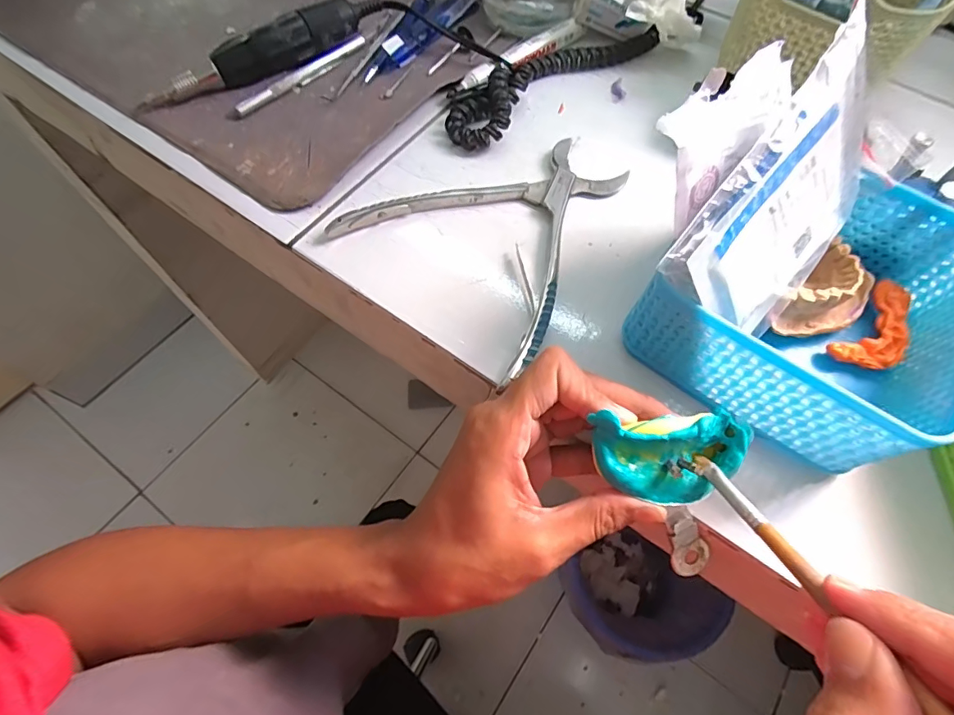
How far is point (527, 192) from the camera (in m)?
0.285
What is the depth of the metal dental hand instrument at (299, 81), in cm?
34.9
